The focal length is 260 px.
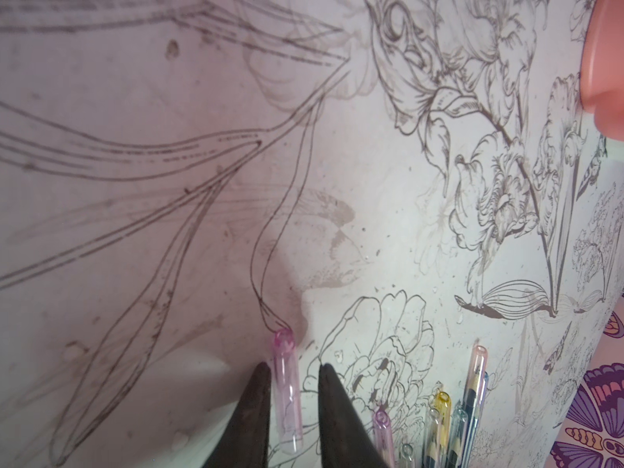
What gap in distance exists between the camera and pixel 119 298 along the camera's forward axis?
6.4 cm

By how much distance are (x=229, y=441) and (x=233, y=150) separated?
0.068m

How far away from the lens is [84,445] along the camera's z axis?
6.7 cm

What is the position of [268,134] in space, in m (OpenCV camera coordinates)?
(-0.013, -0.028, 0.077)

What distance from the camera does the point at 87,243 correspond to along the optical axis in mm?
57

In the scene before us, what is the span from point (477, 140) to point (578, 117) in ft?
0.506

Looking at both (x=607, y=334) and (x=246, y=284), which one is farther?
(x=607, y=334)

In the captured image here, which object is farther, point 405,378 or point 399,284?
point 405,378

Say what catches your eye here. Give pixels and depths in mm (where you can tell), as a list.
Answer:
- pencils (469, 405): 218 mm
- clear pink cap (287, 388)

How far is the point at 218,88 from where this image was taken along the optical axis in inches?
2.60

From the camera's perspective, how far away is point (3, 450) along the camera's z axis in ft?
0.186

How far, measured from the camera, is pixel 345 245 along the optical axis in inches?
4.16

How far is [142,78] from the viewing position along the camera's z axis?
2.23 inches

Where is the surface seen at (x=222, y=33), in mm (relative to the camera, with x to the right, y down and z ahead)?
(-23, -47, 64)

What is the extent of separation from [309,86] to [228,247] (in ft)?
0.172

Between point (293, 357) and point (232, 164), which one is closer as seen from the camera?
point (232, 164)

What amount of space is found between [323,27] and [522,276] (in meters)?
0.253

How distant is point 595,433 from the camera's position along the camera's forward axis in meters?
0.608
